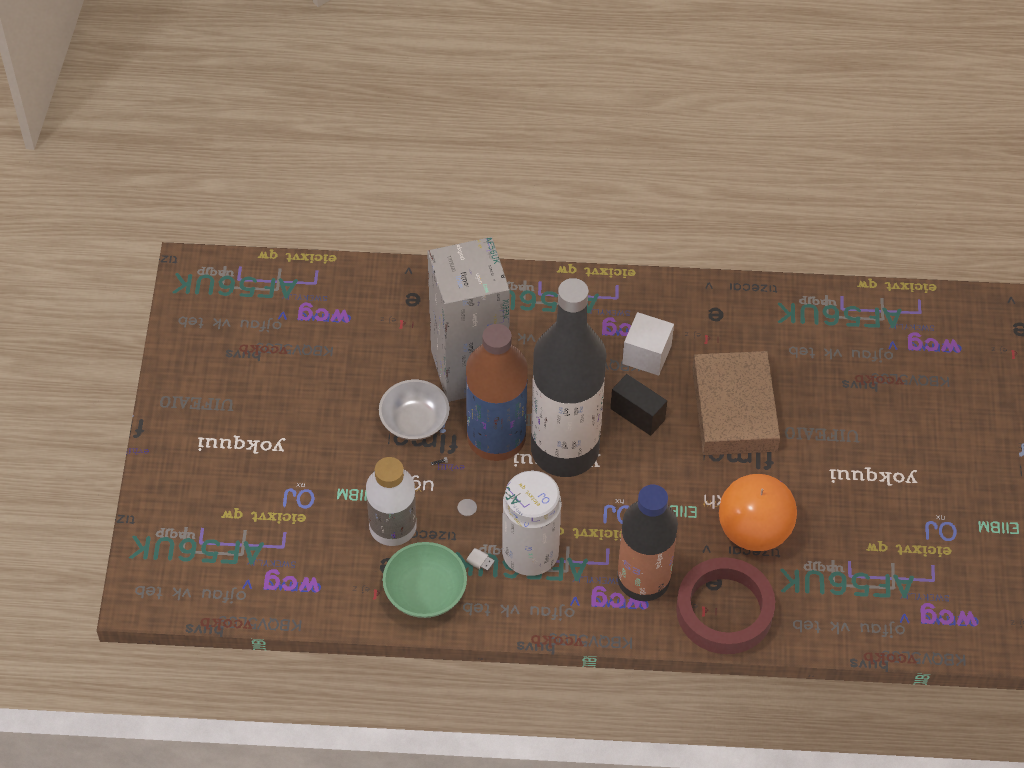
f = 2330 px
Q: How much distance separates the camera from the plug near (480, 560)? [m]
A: 2.5
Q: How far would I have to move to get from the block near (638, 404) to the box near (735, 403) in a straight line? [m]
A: 0.1
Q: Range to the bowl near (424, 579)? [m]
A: 2.5
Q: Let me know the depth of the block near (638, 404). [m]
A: 2.6
